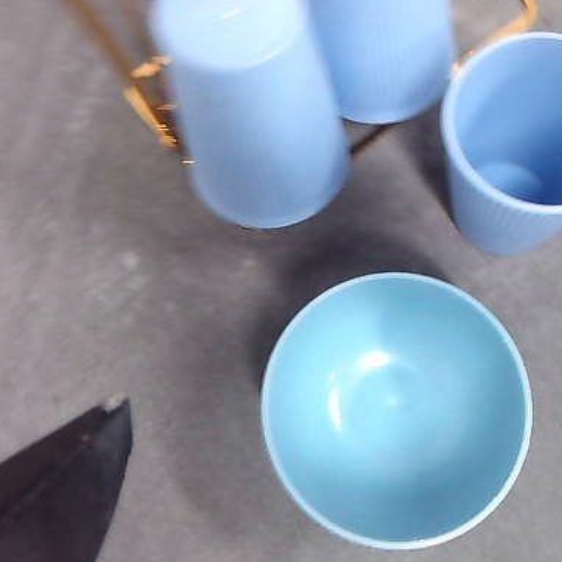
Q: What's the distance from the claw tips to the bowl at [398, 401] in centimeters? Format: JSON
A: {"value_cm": 23.3}
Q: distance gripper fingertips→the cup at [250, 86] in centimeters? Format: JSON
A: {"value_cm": 16.9}
